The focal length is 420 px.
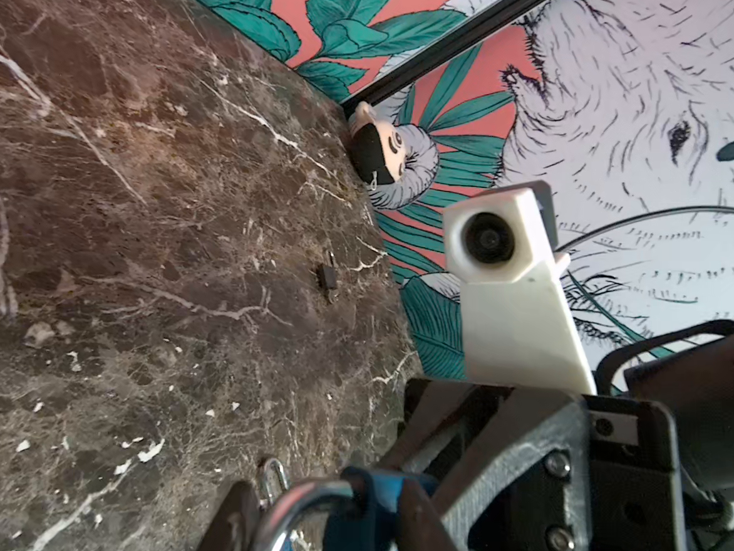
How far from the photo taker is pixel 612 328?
0.720m

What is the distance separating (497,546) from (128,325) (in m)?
0.264

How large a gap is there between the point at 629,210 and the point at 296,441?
0.619m

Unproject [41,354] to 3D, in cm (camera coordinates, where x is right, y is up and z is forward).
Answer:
(-19.4, -4.4, 23.5)

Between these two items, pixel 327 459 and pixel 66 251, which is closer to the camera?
pixel 66 251

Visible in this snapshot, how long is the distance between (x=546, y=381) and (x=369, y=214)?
62.6 centimetres

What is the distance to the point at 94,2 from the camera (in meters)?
0.351

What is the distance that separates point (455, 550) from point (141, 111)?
0.406 m

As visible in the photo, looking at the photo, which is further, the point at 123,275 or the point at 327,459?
the point at 327,459

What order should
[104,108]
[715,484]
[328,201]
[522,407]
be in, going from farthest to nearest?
[328,201] → [104,108] → [715,484] → [522,407]

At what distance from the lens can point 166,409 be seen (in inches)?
11.74

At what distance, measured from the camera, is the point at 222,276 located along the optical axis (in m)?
0.391

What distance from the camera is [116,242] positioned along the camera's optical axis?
0.987ft

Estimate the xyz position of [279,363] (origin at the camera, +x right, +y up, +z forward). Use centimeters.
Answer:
(-9.2, -8.3, 42.5)

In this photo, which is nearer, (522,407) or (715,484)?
(522,407)

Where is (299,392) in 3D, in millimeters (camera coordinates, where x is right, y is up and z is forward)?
(-74, -114, 442)

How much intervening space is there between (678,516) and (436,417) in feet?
0.261

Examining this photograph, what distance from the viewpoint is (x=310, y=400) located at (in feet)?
1.490

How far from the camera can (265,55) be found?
2.017ft

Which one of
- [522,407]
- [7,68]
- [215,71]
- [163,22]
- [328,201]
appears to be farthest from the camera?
[328,201]

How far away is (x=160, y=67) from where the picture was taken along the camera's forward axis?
403 millimetres

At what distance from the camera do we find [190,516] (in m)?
0.291

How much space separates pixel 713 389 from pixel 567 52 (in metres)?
0.707
